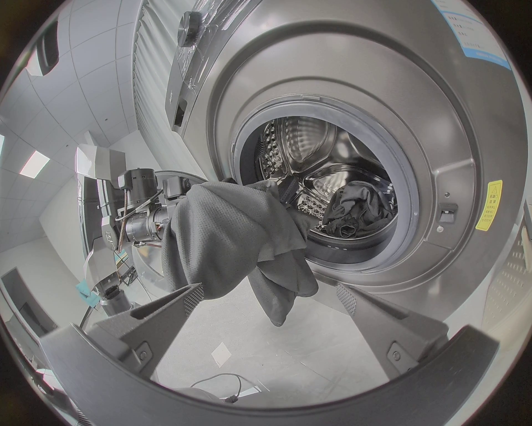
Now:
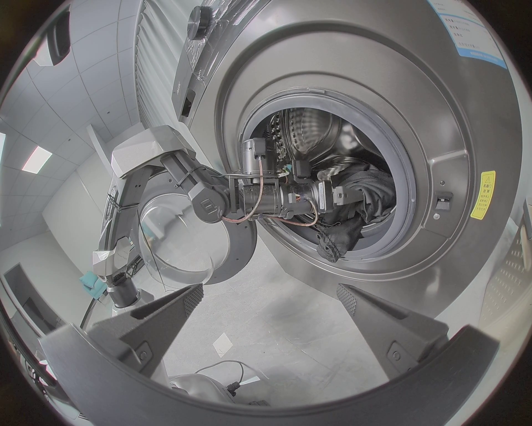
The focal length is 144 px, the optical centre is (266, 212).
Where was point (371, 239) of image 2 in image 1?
[371, 251]
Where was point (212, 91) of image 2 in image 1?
[204, 100]
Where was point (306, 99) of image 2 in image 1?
[301, 107]
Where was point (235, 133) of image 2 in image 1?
[227, 143]
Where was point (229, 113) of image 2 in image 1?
[221, 123]
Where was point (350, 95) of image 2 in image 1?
[348, 101]
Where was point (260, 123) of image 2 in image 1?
[253, 133]
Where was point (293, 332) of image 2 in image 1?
[292, 344]
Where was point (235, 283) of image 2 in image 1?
[232, 294]
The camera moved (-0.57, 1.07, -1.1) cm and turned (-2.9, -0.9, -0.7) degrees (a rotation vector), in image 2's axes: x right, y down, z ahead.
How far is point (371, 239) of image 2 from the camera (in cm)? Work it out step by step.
Match in image 1: (371, 251)
Lens distortion: too large to triangulate
Depth by eye ≈ 24.0 cm
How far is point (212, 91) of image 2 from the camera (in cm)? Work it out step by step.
Match in image 1: (204, 100)
Lens distortion: too large to triangulate
Depth by eye ≈ 19.7 cm
